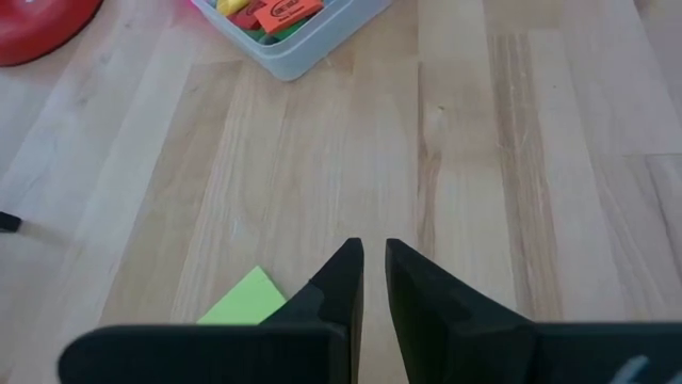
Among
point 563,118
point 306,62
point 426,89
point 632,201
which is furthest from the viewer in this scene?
point 306,62

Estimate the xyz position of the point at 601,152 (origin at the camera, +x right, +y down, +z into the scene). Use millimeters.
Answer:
(143, -24, 189)

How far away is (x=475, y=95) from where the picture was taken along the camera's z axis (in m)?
0.221

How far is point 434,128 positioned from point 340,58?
9.5 cm

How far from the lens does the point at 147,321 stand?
0.198m

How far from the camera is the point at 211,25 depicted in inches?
12.18

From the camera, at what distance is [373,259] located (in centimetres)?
18.8

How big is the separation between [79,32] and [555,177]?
0.445 metres

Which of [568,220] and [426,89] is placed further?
[426,89]

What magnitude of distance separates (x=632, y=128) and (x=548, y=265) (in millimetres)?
96

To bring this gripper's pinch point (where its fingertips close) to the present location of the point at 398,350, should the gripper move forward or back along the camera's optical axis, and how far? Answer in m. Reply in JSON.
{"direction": "forward", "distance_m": 0.057}

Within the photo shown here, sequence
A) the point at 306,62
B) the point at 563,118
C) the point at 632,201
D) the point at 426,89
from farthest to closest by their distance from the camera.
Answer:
1. the point at 306,62
2. the point at 426,89
3. the point at 563,118
4. the point at 632,201

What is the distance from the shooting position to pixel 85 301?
21.2 cm

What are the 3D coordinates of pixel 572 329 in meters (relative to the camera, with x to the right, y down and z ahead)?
(0.024, 0.014, 0.035)

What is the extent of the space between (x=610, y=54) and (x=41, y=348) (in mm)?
392

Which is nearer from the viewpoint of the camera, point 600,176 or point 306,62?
point 600,176

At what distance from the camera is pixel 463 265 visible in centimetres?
17.7

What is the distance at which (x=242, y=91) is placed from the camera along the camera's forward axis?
0.264 m

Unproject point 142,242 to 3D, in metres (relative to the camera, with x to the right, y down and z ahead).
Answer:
(-0.131, 0.031, 0.223)

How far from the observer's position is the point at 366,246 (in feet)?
0.630

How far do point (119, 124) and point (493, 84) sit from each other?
0.930ft

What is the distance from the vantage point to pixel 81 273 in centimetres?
22.1

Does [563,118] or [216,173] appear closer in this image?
[563,118]

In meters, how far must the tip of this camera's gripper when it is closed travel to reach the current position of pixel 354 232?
0.088

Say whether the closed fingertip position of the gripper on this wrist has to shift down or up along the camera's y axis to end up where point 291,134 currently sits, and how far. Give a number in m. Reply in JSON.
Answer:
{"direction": "up", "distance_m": 0.060}

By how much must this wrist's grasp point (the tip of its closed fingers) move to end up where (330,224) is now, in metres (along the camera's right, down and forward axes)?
(-0.017, -0.002, 0.093)

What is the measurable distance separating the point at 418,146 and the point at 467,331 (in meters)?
0.169
